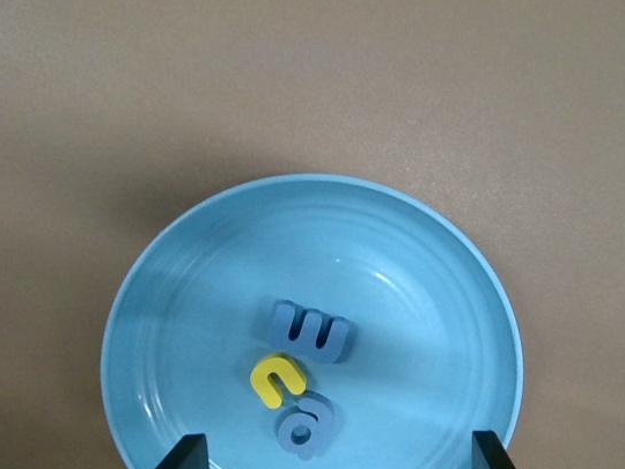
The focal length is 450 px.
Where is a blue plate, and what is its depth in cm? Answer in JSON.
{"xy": [346, 247], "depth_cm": 21.5}
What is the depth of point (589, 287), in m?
0.232
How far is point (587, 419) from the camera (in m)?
0.245
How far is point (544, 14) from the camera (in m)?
0.207
